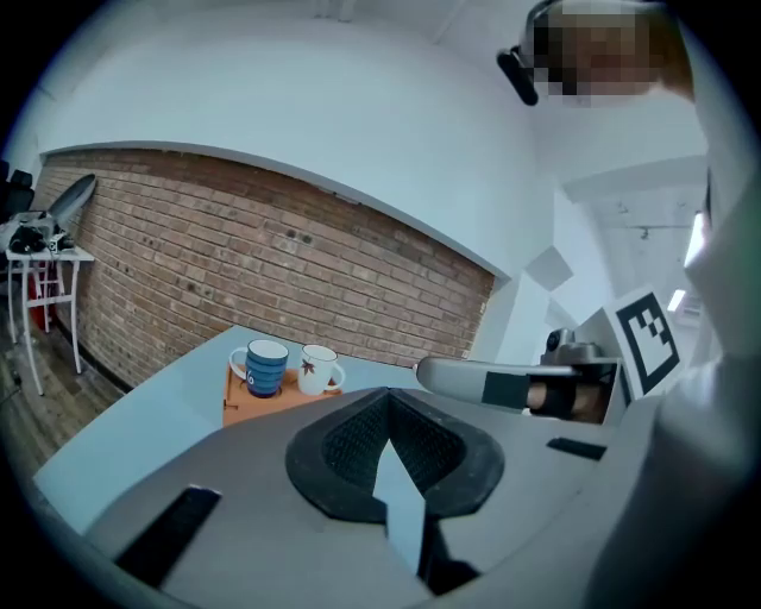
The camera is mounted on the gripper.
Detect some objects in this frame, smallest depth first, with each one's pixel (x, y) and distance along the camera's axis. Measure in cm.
- orange tray: [239, 405]; 23.0 cm
- blue striped mug: [266, 359]; 26.2 cm
- white mug: [318, 364]; 32.7 cm

